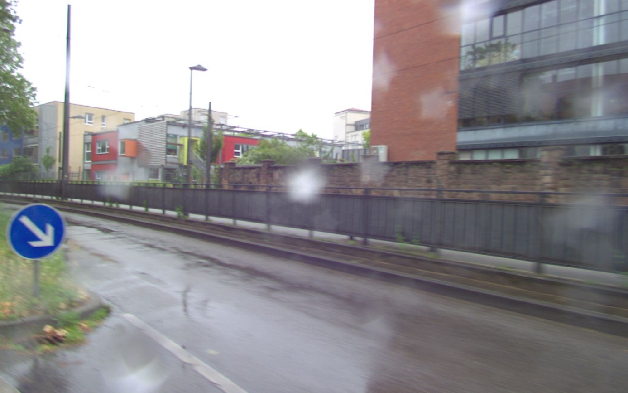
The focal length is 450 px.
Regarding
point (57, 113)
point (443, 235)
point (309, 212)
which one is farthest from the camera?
point (57, 113)

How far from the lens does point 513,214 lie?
615 cm

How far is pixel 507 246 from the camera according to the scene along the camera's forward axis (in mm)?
6307

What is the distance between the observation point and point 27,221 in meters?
7.45

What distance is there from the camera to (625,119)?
19863 mm

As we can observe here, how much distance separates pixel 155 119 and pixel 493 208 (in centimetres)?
4082

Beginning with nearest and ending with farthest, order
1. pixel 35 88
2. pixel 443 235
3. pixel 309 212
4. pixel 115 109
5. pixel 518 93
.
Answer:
pixel 443 235 → pixel 309 212 → pixel 518 93 → pixel 35 88 → pixel 115 109

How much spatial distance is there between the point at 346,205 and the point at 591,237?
12.8 ft

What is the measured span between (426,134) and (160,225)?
18.4 m

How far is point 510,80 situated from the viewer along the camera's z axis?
896 inches

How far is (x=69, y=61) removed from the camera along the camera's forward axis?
466 centimetres

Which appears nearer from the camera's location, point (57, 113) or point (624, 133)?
point (624, 133)

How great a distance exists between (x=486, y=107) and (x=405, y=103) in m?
4.76

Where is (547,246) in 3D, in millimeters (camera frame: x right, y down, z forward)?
(2921, 611, 6018)

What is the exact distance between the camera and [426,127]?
85.0 ft

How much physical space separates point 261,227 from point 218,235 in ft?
3.08

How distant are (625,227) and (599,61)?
61.3 feet

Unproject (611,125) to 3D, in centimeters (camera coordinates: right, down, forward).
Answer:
(1241, -290, 2018)

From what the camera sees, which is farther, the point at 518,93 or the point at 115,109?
the point at 115,109

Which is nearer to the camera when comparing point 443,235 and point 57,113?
point 443,235

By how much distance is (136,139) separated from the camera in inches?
1780

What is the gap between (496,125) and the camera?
23337 mm

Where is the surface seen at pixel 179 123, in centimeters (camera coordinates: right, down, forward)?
(-1443, -758, 4715)
